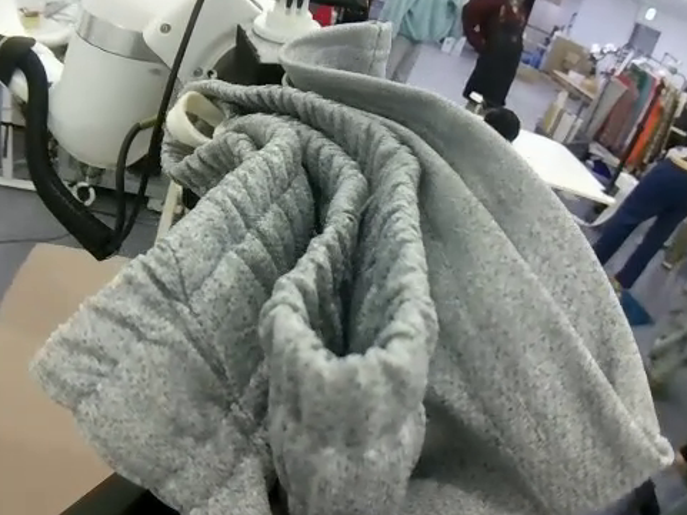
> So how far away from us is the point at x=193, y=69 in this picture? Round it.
10 in
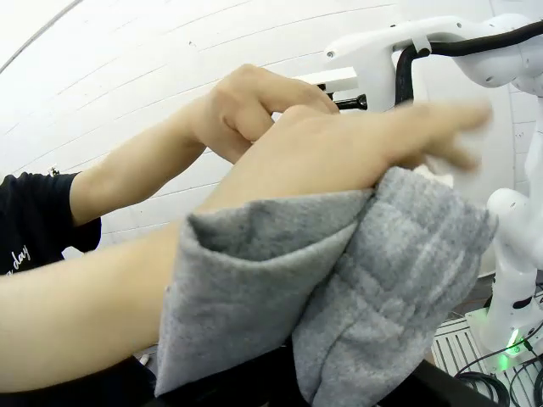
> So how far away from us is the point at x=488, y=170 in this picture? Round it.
57 in
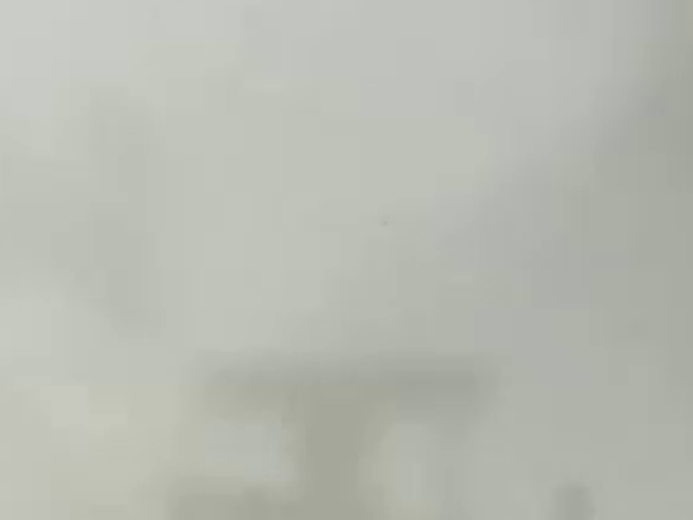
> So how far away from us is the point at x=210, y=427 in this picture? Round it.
9 in
